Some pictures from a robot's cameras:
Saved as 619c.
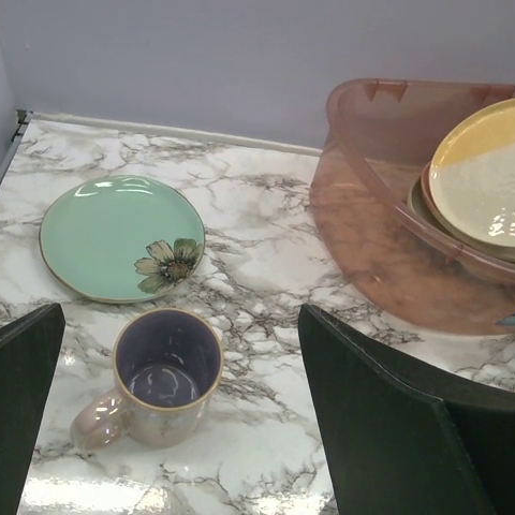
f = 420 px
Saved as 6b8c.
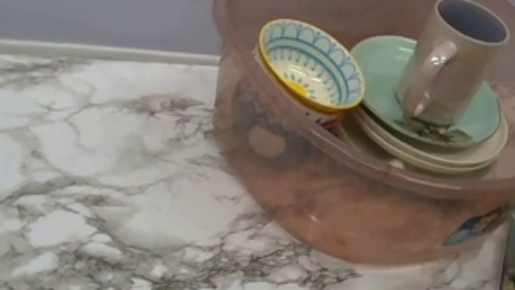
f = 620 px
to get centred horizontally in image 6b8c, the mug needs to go left.
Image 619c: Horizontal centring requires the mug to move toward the right.
